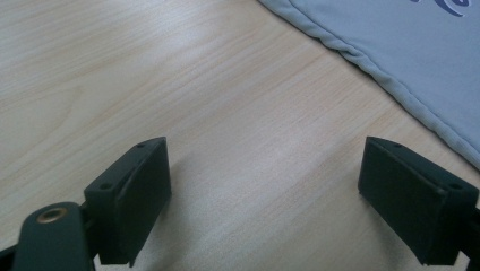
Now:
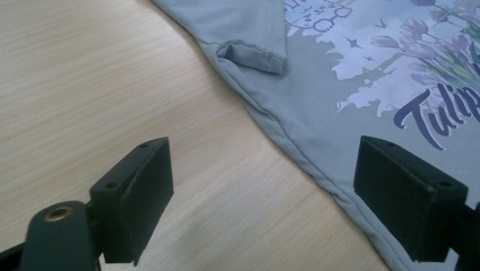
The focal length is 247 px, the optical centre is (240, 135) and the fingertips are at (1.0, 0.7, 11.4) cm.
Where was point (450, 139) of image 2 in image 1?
[469, 8]
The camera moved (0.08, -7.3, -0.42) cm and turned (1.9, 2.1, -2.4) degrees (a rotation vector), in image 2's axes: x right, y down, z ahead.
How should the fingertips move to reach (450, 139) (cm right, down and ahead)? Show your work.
Same point in image 1: (469, 8)
Lens distortion: small
Corrected for the turn = (469, 8) rotated by (-1.9, -2.1, 2.4) degrees = (454, 31)
Shift in y = 31 - 139 = -108 px
Pixels from centre = 31 - 135 = -104 px
Depth = (focal length * move down - pixels from centre * move ahead) / shift = (247 * (-7.3) - (-104) * (-0.42)) / (-108) = (-1803.1 - 43.68) / (-108) = -1846.78 / (-108) = 17.1 cm
Right of the camera = (x - centre x) * depth / focal length = (450 - 240) * 17.1 / 247 = 14.5 cm
Down from the camera = (y - centre y) * depth / focal length = (139 - 135) * 17.1 / 247 = 0.3 cm
From the fingertips = (right, down, depth) - fingertips = (14.5, 0.3, 17.1) - (1.0, 0.7, 11.4) = (13.5, -0.4, 5.7) cm
Between the fingers? no
